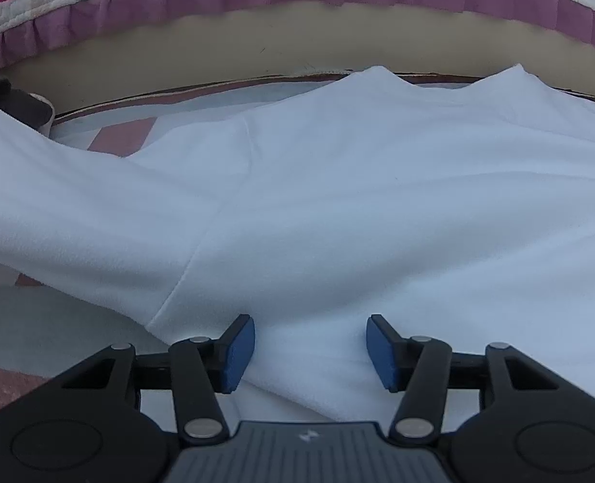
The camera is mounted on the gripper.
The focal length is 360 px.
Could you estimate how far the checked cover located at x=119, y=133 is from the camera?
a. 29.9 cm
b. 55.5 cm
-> a. 29.9 cm
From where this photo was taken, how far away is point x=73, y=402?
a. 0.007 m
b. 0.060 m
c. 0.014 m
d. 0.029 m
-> b. 0.060 m
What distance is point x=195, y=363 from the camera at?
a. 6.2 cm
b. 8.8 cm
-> b. 8.8 cm
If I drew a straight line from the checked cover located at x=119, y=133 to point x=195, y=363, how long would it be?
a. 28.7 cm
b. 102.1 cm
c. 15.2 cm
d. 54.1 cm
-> a. 28.7 cm
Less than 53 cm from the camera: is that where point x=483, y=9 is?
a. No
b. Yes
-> b. Yes
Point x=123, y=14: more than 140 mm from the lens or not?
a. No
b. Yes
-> b. Yes
